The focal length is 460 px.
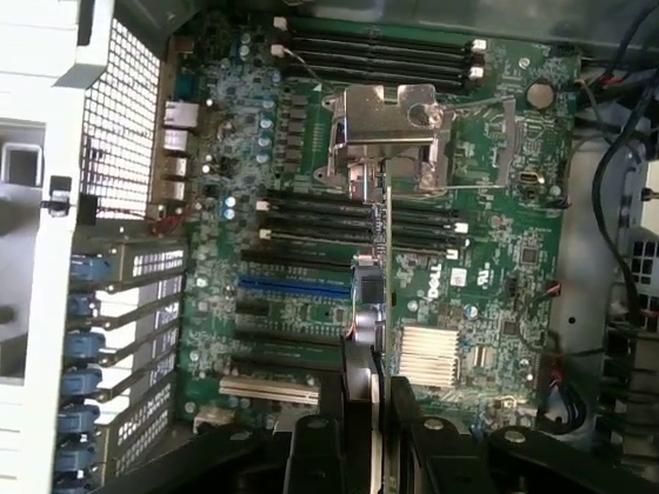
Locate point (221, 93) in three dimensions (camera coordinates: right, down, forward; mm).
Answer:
(-83, -118, 355)

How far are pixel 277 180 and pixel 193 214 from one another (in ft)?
0.230

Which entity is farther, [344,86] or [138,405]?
[344,86]

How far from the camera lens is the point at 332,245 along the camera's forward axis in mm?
354

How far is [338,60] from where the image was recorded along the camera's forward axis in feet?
1.146

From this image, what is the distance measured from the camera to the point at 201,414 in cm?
34.7

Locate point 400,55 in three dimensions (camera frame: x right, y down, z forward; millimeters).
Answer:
(53, -144, 347)

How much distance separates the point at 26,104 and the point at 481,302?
0.403 meters

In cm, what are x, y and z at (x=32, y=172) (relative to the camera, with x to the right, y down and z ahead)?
(-22.1, -5.6, 34.1)

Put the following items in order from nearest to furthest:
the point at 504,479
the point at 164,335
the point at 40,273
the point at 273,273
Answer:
the point at 504,479
the point at 40,273
the point at 164,335
the point at 273,273

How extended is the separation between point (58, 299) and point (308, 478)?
17.5 cm

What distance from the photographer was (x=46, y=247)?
0.209m

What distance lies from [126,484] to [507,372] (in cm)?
33.0

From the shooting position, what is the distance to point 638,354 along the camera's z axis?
0.282 metres

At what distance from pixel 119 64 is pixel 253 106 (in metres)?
0.120

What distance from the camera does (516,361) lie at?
0.356 meters

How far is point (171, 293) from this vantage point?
334mm

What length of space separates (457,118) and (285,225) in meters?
0.153

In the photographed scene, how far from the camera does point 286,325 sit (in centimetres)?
35.9

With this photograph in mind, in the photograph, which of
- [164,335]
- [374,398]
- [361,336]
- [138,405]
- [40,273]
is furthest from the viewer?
[164,335]

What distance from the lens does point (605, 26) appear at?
1.040 feet

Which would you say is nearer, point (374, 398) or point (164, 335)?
point (374, 398)

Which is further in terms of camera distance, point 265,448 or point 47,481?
point 47,481
